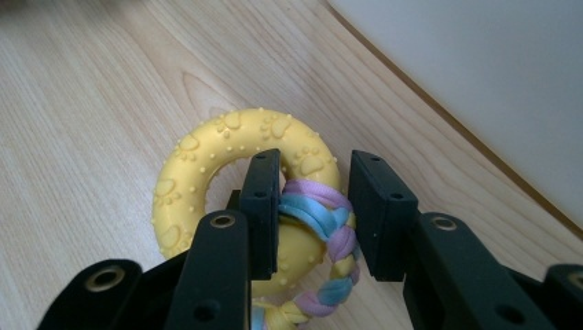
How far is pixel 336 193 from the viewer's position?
0.316 ft

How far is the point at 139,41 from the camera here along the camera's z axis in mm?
186

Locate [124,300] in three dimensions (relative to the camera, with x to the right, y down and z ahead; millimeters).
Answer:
(-30, 24, 53)

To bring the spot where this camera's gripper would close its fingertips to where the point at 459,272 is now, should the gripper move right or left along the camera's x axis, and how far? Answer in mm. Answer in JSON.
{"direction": "right", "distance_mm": 23}

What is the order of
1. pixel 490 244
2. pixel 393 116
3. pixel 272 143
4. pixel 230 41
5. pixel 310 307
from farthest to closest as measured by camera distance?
pixel 230 41 → pixel 393 116 → pixel 490 244 → pixel 272 143 → pixel 310 307

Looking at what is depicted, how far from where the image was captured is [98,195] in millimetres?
153

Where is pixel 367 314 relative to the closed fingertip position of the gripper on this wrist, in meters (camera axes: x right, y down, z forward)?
(0.024, 0.057, 0.015)

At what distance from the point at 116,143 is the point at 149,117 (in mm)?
22

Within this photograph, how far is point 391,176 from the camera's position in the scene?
8.5 centimetres

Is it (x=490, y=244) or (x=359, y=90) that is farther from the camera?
(x=359, y=90)

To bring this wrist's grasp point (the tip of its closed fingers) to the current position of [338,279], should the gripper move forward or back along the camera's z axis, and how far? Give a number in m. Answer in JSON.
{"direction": "back", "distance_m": 0.023}

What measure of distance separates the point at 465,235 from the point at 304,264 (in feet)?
0.154

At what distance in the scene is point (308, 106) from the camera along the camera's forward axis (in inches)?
6.36

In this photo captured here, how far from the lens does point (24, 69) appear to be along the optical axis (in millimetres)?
185

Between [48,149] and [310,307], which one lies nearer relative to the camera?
[310,307]

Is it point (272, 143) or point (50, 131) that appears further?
point (50, 131)

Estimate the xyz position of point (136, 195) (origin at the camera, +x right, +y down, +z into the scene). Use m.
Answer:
(-0.078, 0.016, 0.151)

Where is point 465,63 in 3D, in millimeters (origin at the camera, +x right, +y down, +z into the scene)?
(71, -41, 121)

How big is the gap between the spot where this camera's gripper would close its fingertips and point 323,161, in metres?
0.011

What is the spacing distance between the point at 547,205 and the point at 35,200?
0.251 metres

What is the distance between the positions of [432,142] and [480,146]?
0.075 feet

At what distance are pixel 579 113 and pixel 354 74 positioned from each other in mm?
97

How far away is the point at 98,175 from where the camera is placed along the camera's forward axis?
0.157m

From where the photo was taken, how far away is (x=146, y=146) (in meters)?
0.160

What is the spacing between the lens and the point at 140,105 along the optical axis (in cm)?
17.0

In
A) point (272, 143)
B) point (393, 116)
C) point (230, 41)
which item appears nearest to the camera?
point (272, 143)

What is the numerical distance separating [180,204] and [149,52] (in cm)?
12.5
